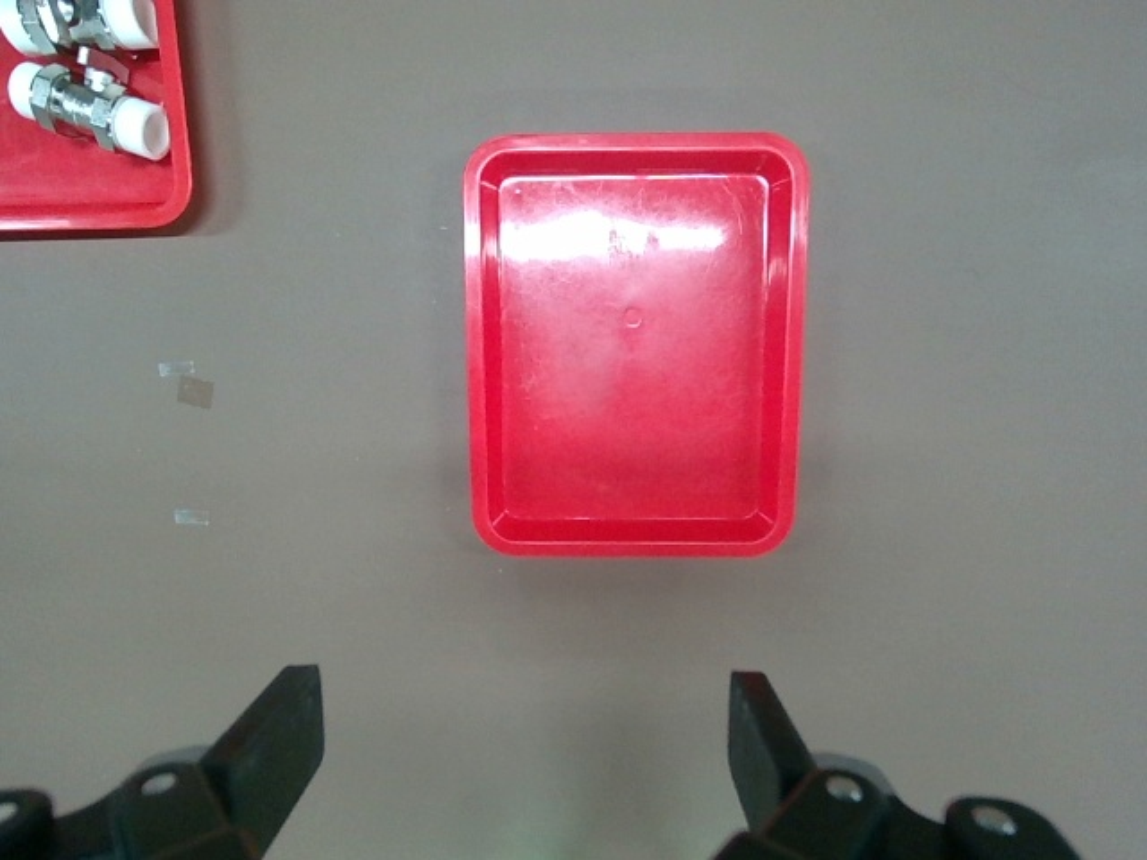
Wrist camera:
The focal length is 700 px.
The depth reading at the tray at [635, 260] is 56 cm.
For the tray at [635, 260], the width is 26 cm.
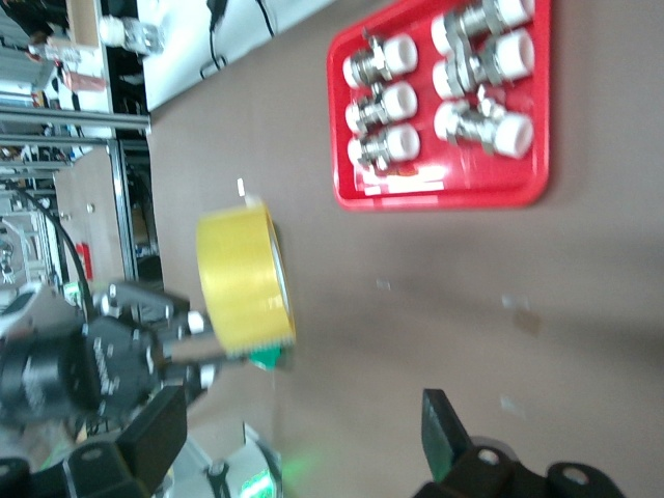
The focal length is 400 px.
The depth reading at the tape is 25 cm.
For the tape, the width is 5 cm.
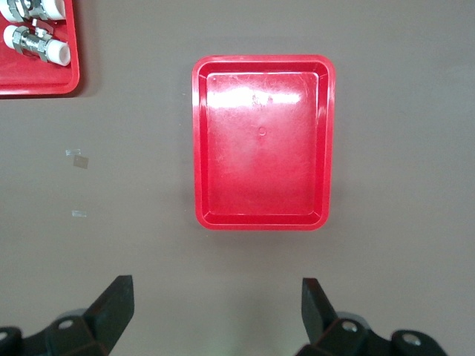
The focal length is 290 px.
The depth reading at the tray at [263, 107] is 56 cm.
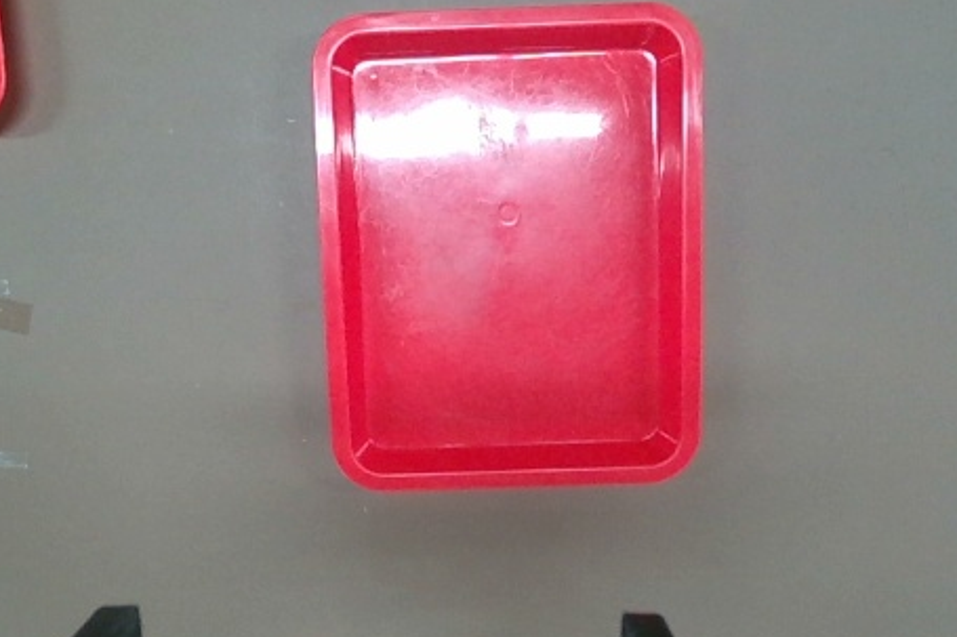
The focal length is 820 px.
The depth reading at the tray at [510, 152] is 58 cm.
